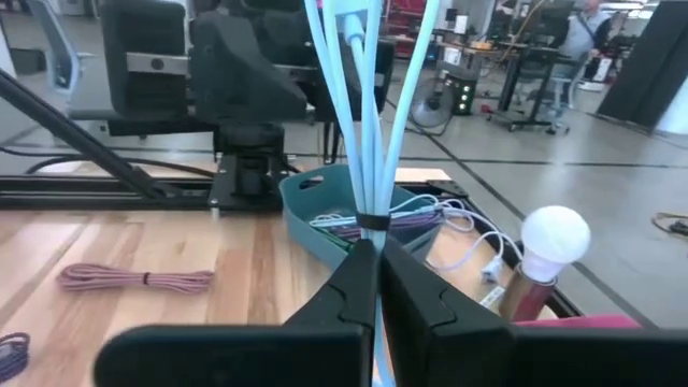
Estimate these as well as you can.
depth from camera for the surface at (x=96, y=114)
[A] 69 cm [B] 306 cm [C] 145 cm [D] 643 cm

A

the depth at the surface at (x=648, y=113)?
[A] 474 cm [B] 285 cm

A

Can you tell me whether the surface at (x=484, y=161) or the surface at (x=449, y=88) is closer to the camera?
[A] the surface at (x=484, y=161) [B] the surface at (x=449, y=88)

A

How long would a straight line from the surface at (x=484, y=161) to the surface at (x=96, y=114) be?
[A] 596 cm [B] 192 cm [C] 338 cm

C

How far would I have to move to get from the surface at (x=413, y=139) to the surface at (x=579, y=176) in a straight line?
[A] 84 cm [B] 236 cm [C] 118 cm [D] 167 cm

D

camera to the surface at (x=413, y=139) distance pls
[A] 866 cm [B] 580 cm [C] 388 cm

C

